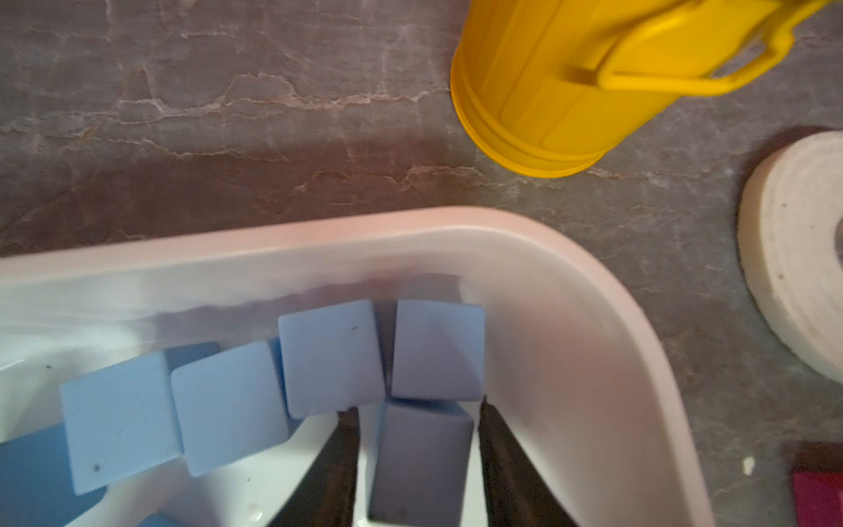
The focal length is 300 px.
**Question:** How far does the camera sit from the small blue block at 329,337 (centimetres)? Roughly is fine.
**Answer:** 9 centimetres.

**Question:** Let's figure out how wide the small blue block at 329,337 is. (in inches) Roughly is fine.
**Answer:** 1 inch.

